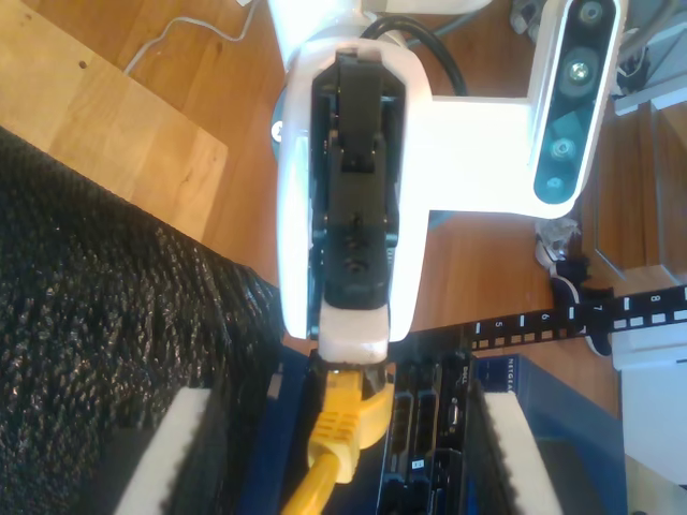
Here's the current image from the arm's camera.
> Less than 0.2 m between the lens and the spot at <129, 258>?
No
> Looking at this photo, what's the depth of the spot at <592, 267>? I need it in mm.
3105 mm
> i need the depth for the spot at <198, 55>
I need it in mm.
1842 mm
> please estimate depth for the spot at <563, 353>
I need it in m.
2.930 m
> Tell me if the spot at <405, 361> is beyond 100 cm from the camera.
No
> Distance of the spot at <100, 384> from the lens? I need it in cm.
50.6 cm
